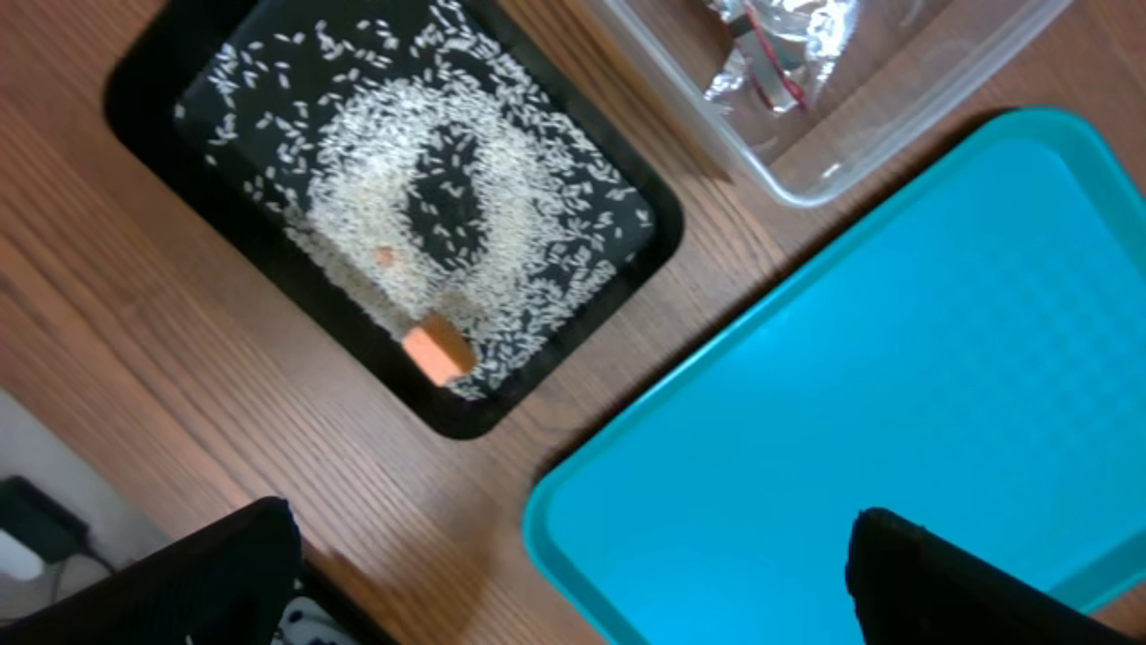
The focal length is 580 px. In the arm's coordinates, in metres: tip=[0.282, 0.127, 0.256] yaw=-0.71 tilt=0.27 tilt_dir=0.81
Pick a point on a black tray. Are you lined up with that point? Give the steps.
Black tray: at (188, 33)
Spot straight below the gripper: (568, 301)
Gap right in the image ~ -0.200 m
Gap up in the image ~ 0.144 m
Image right, in the arm's axes = (cos(yaw), sin(yaw)) = (cos(-0.71), sin(-0.71)) = (0.758, -0.652)
Image up, in the arm's axes = (-sin(yaw), cos(yaw)) = (0.652, 0.758)
Move = gap right * image right + gap up * image up = -0.200 * (0.758, -0.652) + 0.144 * (0.652, 0.758) = (-0.058, 0.240) m
Target = tip + move = (0.282, 0.127) + (-0.058, 0.240) = (0.224, 0.367) m
Length of the move = sqrt((-0.058)**2 + 0.240**2) = 0.247 m
Lined up (within 0.02 m)? 0.247 >= 0.02, so no
